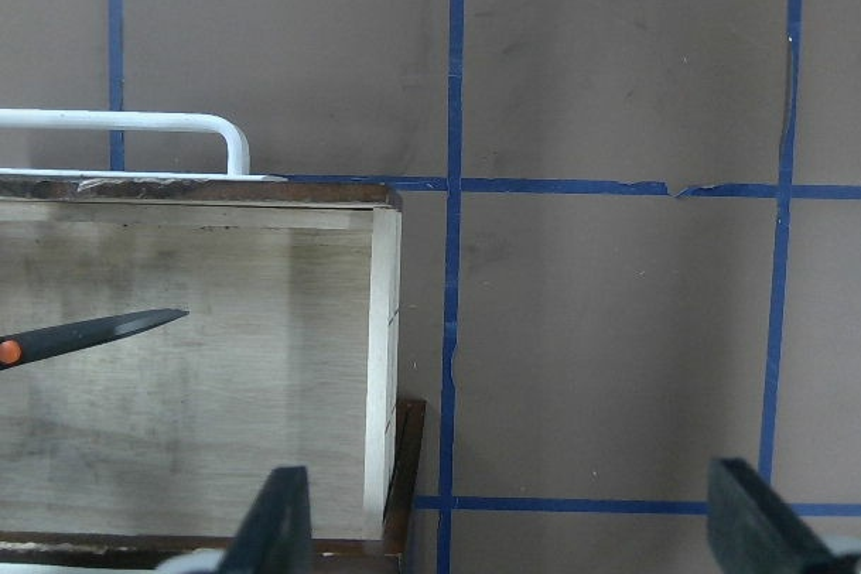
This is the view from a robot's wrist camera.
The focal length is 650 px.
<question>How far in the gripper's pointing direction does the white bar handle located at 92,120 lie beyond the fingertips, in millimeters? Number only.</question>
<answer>166</answer>
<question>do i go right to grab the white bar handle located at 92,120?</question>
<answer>Nope.</answer>
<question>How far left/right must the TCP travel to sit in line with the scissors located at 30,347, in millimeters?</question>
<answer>left 203</answer>
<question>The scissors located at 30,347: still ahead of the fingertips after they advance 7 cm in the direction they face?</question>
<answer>Yep.</answer>
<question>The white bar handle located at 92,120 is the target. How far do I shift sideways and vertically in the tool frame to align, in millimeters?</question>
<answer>left 188, up 99</answer>
